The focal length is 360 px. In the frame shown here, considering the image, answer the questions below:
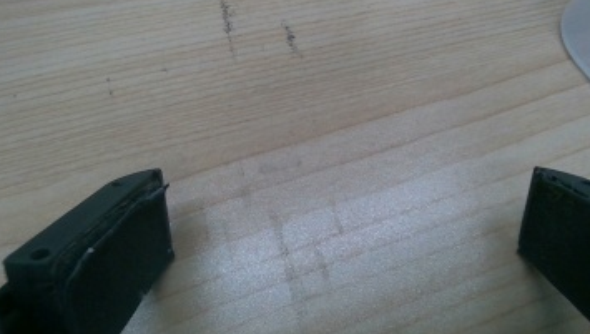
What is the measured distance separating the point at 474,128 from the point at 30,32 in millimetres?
160

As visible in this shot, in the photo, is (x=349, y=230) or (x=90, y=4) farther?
(x=90, y=4)

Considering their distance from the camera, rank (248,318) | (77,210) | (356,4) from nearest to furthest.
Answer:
(77,210) < (248,318) < (356,4)

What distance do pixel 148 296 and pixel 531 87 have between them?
134mm

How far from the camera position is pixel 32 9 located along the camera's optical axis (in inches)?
5.47

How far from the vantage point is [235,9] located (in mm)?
136

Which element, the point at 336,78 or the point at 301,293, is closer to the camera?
the point at 301,293

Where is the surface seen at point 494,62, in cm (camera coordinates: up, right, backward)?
(3.7, 7.0, -12.3)

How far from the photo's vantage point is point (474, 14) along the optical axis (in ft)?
0.437

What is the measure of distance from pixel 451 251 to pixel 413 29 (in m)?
0.082

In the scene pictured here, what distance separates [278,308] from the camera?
0.300ft

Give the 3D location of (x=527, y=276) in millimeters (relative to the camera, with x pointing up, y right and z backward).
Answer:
(-29, 61, -92)

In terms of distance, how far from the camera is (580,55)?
12.3 centimetres

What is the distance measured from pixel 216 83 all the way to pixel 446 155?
7.8 centimetres

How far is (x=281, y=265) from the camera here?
96 millimetres

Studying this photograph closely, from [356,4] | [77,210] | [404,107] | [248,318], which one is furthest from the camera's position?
[356,4]

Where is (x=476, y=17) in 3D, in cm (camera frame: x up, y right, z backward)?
(5.6, 6.8, -13.2)

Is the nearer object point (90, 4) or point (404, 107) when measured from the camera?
point (404, 107)

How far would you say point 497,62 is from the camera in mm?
123

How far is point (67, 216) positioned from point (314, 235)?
0.058 meters

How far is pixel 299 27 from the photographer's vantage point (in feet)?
0.433

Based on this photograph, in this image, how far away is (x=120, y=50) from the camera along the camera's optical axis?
12.9 centimetres

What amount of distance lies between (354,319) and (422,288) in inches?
0.77
